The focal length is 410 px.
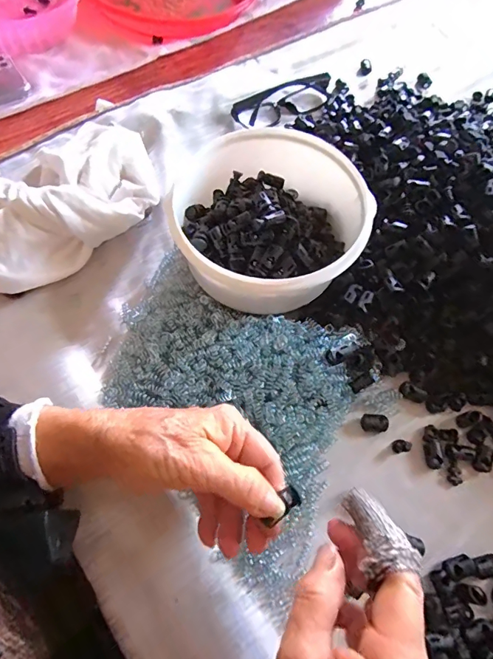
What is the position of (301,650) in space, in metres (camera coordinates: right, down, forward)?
(0.024, 0.147, 0.199)

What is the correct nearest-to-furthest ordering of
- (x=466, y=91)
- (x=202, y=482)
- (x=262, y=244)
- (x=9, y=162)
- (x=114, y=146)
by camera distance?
(x=202, y=482)
(x=262, y=244)
(x=114, y=146)
(x=9, y=162)
(x=466, y=91)

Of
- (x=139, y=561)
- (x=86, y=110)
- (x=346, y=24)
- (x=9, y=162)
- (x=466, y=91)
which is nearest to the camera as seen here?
(x=139, y=561)

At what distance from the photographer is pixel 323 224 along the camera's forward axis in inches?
16.07

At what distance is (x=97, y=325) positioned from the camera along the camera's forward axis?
14.43 inches

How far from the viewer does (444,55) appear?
59.7 cm

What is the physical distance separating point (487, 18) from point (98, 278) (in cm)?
71.8

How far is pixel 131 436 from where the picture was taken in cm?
24.1

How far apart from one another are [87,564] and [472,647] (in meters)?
0.27

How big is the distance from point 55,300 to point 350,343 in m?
0.27

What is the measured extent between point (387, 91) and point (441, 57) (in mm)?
128

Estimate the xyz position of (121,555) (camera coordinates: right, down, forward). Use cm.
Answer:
(-9.0, 15.9, 29.3)

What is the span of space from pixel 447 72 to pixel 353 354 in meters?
0.48

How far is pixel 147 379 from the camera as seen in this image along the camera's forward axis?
0.34 m

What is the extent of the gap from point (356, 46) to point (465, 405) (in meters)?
0.52

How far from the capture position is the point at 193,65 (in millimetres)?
559

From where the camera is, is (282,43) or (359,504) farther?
(282,43)

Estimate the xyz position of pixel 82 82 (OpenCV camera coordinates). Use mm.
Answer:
(-220, -329, 525)

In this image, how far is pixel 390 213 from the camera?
38.6 cm

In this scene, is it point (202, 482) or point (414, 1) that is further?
point (414, 1)

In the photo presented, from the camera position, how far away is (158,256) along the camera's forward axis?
1.332ft

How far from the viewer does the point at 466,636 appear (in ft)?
1.00

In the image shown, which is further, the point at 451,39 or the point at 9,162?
the point at 451,39
